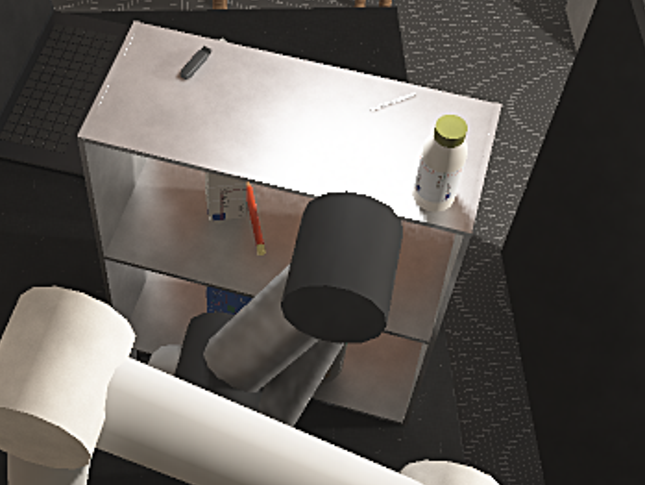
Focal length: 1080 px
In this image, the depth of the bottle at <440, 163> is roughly 105 cm.
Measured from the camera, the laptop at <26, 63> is 178 cm away.
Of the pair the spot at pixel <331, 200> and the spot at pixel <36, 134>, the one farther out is the spot at pixel <36, 134>.
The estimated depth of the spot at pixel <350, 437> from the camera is 146 cm.
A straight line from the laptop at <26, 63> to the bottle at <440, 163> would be 97 cm long.
